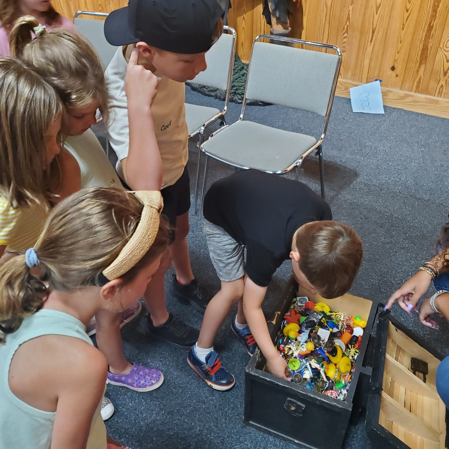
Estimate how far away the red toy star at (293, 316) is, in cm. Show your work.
Edge pixels: (283, 316), (301, 316)
True size ≈ 6.0 cm
Size in the image = 301 - 283 = 18 px
Focal length ≈ 400 px
Depth = focal length · true size / size in the image = 400 · 6.0 / 18 = 133.3 cm
